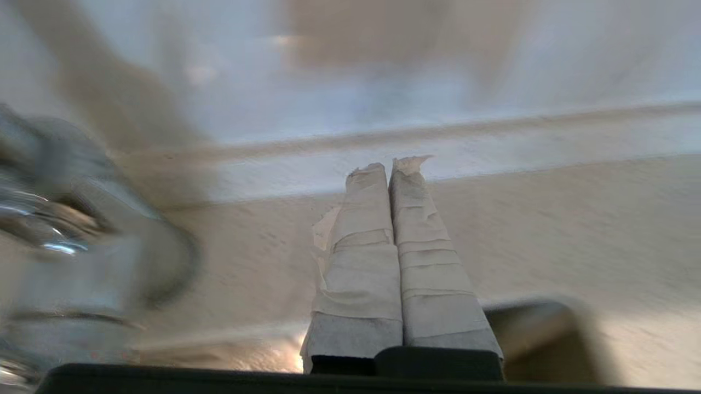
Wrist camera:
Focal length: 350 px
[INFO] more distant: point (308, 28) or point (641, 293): Point (641, 293)
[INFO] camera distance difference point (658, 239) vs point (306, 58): 6.2 cm
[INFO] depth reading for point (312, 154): 22.3 cm
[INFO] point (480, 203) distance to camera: 25.3 cm
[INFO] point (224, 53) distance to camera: 16.7 cm
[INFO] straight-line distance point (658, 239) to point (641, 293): 4.5 cm
